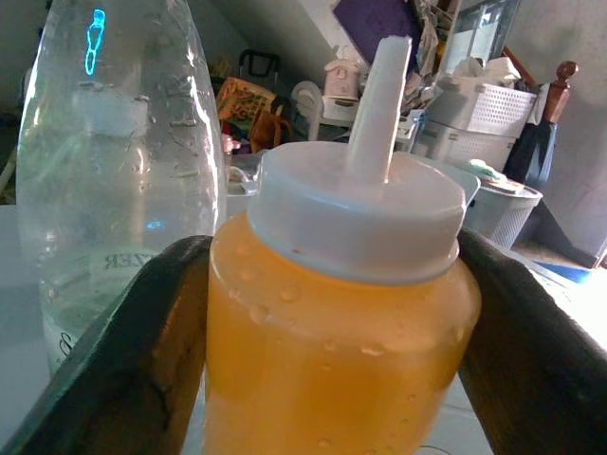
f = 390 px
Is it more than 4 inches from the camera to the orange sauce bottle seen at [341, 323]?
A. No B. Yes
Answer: A
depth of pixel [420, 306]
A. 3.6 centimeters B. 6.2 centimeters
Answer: B
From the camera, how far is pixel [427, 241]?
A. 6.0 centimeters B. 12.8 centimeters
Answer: A
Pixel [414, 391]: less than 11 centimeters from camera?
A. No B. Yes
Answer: B
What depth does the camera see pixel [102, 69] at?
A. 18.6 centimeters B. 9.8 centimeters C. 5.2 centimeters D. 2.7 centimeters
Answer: B
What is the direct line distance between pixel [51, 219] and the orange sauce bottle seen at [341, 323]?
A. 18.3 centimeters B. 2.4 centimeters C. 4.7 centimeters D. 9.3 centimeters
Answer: D
